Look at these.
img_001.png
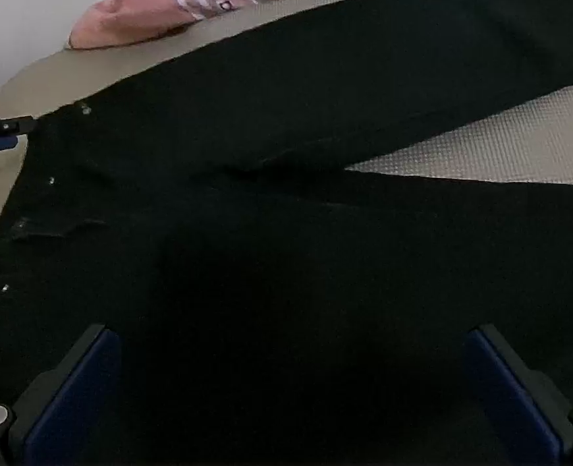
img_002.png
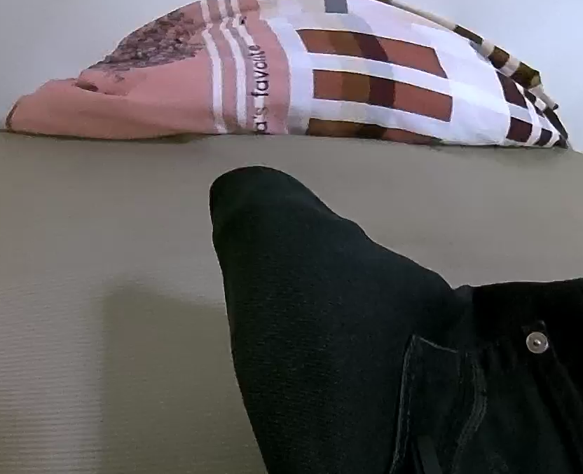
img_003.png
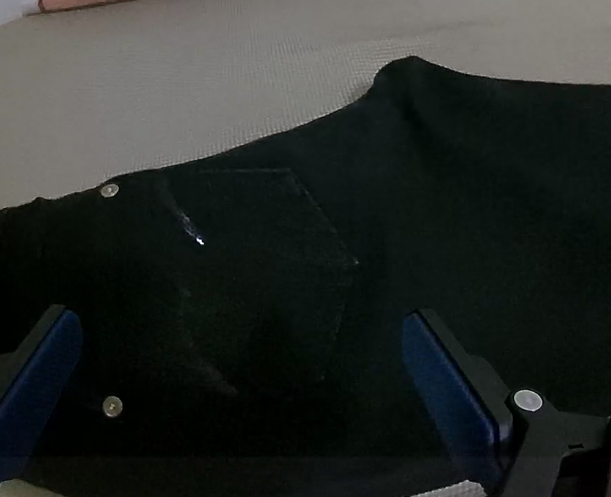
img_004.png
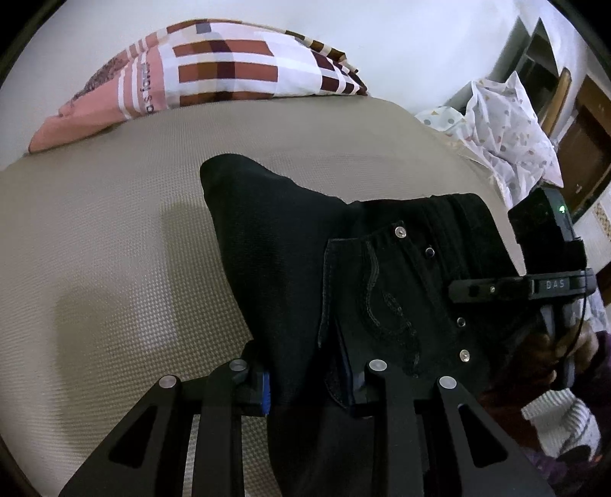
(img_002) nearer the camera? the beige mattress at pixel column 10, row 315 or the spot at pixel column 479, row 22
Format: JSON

{"answer": "beige mattress at pixel column 10, row 315"}

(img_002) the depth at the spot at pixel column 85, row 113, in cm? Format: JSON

{"answer_cm": 41.7}

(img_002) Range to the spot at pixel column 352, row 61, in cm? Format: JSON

{"answer_cm": 43.0}

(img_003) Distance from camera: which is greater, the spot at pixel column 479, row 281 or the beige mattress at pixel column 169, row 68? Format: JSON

{"answer": "beige mattress at pixel column 169, row 68"}

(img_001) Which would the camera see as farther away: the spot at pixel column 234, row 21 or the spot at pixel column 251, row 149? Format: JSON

{"answer": "spot at pixel column 234, row 21"}

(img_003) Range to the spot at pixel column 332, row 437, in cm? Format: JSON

{"answer_cm": 16.9}

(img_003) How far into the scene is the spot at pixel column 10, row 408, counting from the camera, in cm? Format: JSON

{"answer_cm": 6.6}

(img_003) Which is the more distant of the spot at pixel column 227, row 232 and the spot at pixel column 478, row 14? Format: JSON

{"answer": "spot at pixel column 478, row 14"}

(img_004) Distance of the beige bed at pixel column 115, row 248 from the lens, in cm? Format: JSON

{"answer_cm": 15.8}

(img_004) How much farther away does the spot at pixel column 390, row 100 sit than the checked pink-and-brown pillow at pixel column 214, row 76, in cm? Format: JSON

{"answer_cm": 38.9}

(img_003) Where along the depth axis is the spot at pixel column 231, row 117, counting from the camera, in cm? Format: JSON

{"answer_cm": 28.6}

